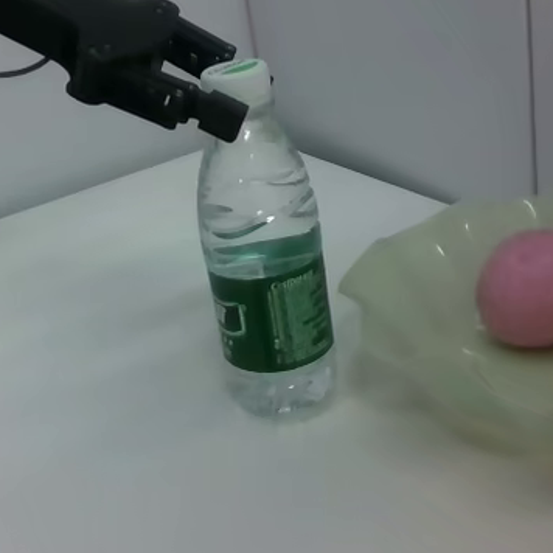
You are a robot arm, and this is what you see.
- teleop here, will the bottle fit between the pads at 7.5 cm open? (Y/N)
- Y.
- If you measured the bottle with a tape, what would you get along its longest side?
- 18.8 cm, roughly.
